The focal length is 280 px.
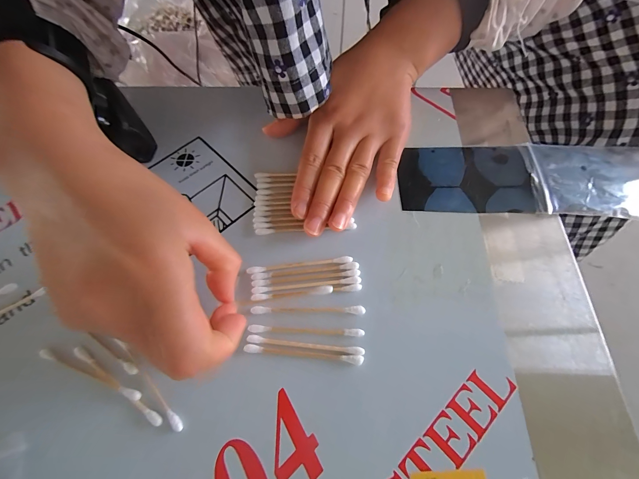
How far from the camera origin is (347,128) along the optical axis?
21.4 centimetres

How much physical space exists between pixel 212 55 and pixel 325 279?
63.9 cm

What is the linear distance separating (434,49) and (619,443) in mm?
278

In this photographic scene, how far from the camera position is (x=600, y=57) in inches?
9.26

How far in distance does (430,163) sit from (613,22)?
0.626ft

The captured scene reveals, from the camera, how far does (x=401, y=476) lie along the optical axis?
0.15m

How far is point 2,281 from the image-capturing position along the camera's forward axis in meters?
0.20

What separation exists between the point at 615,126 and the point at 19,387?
1.564ft

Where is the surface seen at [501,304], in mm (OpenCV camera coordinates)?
(118, 42, 184)

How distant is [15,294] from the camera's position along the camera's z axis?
19.1cm

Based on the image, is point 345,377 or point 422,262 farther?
point 422,262

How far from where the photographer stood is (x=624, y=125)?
0.24 meters

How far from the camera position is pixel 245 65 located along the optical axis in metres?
0.27

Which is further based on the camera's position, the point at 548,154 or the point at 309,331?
the point at 548,154

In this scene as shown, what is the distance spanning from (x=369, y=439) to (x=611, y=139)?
315 mm

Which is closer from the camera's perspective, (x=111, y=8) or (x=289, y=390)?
(x=289, y=390)

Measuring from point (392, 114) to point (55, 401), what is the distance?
29.1 cm

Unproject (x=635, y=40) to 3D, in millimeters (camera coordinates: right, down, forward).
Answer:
(249, -157, 224)

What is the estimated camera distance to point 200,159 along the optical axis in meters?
0.23

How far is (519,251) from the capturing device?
19.9 cm

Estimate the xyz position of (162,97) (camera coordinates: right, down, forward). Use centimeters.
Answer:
(-14.1, -12.8, 25.6)
